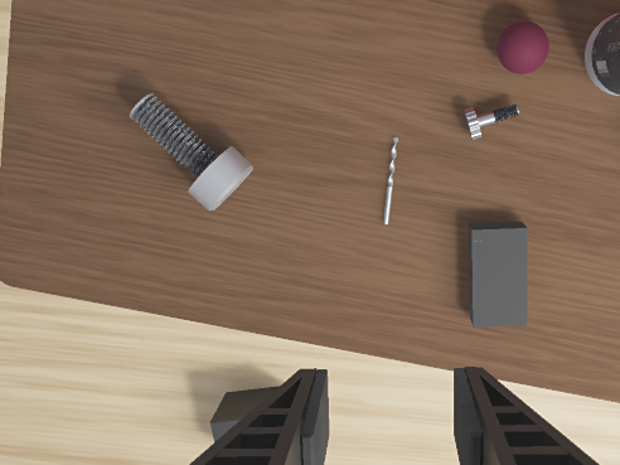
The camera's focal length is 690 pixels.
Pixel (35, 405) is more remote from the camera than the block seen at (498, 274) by 7.8 cm.
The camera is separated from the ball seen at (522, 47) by 37.3 cm.
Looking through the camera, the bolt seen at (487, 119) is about 39.9 cm away.
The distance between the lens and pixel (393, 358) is 45.3 cm.
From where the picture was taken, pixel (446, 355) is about 44.8 cm away.
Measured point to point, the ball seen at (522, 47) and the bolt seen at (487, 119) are 4.6 cm apart.
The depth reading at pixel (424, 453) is 46.6 cm.
